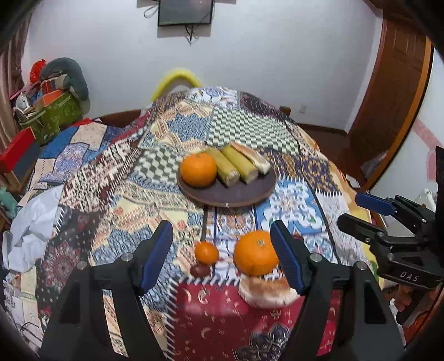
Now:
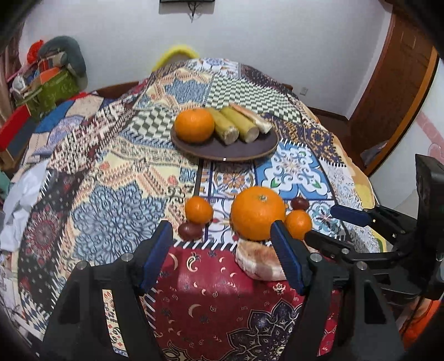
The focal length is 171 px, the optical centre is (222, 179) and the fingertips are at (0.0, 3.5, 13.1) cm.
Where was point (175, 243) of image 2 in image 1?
[188, 280]
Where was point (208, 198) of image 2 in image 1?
[214, 239]
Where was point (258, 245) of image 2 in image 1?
[257, 279]
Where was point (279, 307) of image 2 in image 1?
[276, 329]
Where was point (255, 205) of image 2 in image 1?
[255, 249]
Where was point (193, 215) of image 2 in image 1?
[202, 258]
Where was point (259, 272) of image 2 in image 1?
[258, 302]
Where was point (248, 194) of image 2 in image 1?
[248, 239]
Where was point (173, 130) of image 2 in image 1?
[179, 173]
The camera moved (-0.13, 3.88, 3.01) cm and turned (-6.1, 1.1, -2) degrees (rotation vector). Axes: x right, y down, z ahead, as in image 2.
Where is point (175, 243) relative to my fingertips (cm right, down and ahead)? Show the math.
In image 1: (188, 280)
Lens distortion: too large to triangulate
Estimated depth ≈ 16.9 cm
Right of the camera ≈ -5.0 cm
Down from the camera ≈ 6.9 cm
From the fingertips = (right, down, depth) − fingertips = (-5.0, 6.9, 16.9) − (0.0, 3.5, 13.1) = (-5.0, 3.4, 3.8) cm
Between the fingers? no
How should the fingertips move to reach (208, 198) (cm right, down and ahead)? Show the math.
In image 1: (214, 239)
Lens distortion: too large to triangulate
Estimated depth ≈ 21.9 cm
Right of the camera = (x − centre x) × depth ÷ focal length = (208 − 222) × 21.9 ÷ 171 = -1.8 cm
Down from the camera = (y − centre y) × depth ÷ focal length = (198 − 179) × 21.9 ÷ 171 = 2.4 cm
From the fingertips = (right, down, depth) − fingertips = (-1.8, 2.4, 21.9) − (0.0, 3.5, 13.1) = (-1.8, -1.1, 8.8) cm
Between the fingers? no
